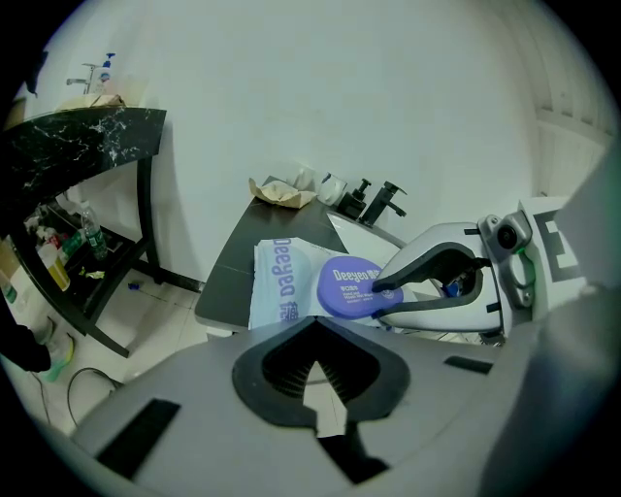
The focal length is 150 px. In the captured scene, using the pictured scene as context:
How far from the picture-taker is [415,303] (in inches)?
3.63

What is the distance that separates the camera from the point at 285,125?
358mm

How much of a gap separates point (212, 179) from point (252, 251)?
1.463 ft

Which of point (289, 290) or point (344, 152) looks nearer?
point (289, 290)

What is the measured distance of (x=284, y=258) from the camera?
0.12 m

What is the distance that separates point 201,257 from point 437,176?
1.17 m

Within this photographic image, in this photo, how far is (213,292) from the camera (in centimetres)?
9.2

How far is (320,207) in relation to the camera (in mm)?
422

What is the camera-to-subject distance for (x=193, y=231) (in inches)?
20.12

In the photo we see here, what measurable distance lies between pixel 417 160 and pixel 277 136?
54.3 centimetres

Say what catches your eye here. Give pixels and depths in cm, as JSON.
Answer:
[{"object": "round purple lid", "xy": [349, 286], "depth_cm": 12.8}]

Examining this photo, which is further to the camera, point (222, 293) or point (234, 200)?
point (234, 200)

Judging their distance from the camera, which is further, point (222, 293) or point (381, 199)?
point (381, 199)

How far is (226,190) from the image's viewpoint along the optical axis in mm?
446

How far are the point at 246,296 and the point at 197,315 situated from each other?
0.125ft

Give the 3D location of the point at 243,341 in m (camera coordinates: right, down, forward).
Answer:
(-0.036, 0.050, 0.066)

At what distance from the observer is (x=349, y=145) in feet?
1.37

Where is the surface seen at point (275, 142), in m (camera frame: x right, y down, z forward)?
(-0.111, -0.320, 0.384)
